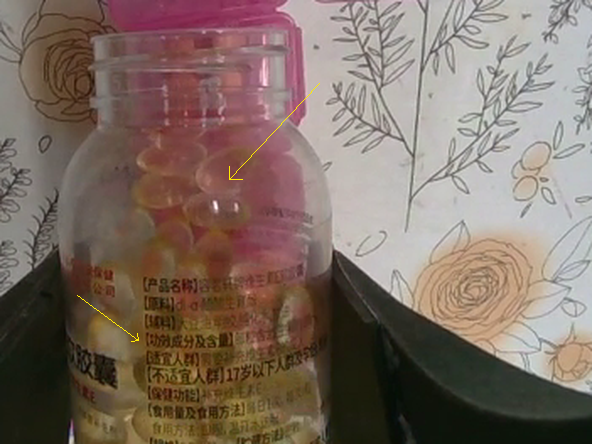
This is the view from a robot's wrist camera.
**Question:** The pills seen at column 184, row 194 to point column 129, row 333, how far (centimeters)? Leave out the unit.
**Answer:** 2.3

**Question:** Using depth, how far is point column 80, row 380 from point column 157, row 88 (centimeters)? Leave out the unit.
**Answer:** 5.1

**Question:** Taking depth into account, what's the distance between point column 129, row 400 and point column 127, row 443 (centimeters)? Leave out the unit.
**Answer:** 0.8

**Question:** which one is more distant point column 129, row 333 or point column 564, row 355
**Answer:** point column 564, row 355

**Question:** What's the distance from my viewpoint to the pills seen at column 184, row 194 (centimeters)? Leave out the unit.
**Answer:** 10.4

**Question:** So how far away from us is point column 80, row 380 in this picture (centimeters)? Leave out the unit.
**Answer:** 11.1

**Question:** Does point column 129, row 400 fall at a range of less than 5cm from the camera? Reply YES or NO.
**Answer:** NO.

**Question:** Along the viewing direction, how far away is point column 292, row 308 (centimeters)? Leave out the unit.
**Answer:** 11.1

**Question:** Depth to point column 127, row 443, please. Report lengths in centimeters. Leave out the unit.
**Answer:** 10.7

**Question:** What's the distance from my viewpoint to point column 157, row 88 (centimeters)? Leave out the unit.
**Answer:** 10.6

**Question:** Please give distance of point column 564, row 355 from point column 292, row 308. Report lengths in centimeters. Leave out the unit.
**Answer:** 16.9

